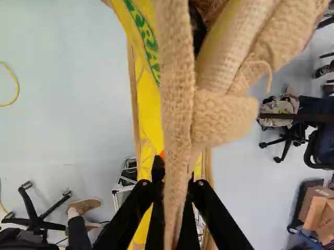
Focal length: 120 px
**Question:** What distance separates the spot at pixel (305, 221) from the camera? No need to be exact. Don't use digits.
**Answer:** one hundred sixty-one centimetres

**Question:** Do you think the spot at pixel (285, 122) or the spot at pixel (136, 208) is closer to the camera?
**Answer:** the spot at pixel (136, 208)

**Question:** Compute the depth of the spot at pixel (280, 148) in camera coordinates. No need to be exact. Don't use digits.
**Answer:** one hundred fifty-nine centimetres

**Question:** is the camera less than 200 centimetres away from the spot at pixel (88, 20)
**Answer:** yes

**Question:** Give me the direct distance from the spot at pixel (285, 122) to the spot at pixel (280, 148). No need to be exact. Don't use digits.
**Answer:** fifty-nine centimetres

